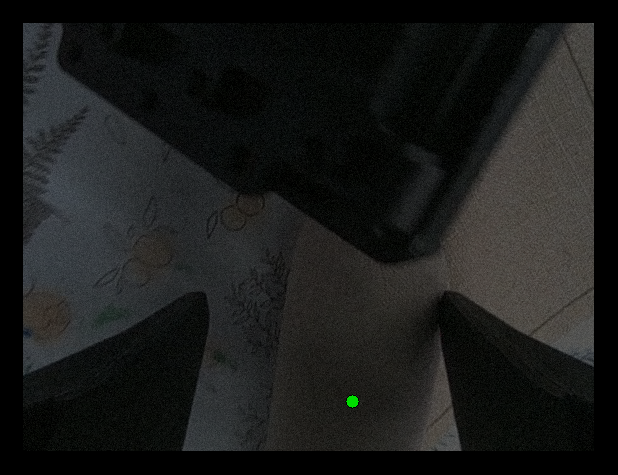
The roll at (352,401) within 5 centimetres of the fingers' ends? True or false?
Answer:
true
